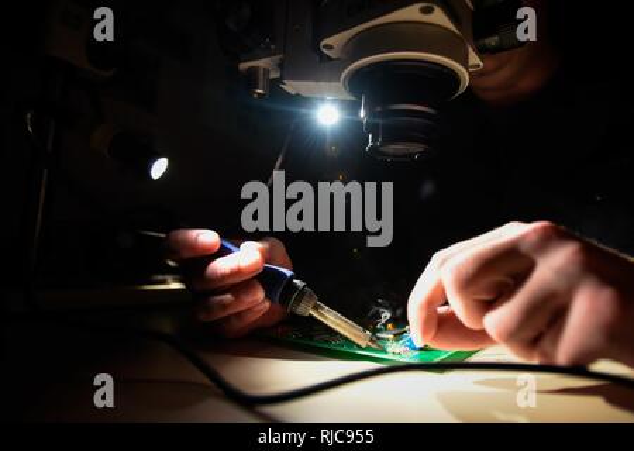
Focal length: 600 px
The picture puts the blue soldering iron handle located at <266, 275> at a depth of 378 mm.
